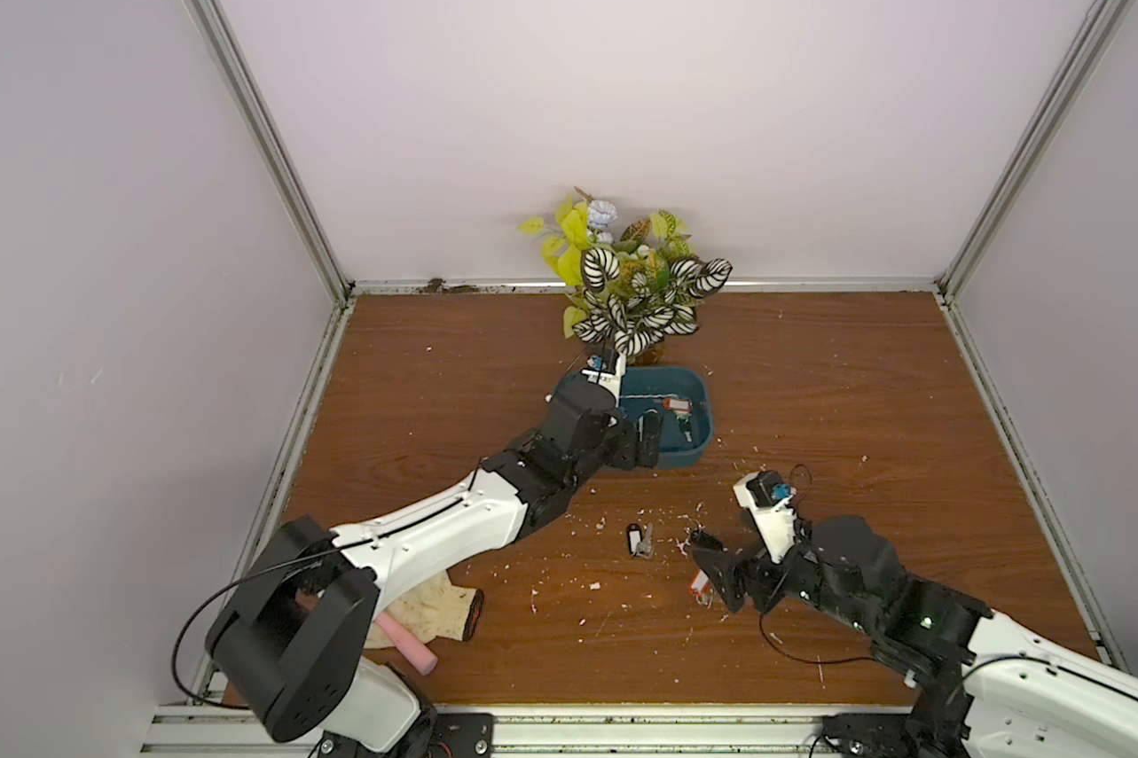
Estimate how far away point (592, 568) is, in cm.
89.6
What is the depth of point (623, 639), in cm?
83.4
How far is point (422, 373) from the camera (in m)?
1.12
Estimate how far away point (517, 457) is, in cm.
66.4
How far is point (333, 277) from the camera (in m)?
1.24
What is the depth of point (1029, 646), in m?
0.54
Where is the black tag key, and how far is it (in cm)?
(639, 541), 91.4 cm
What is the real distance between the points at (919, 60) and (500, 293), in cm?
81.3
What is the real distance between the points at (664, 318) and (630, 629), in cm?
41.6
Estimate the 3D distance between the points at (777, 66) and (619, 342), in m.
0.50
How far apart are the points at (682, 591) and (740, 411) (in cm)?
31.7
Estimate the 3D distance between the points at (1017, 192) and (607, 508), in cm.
84.7
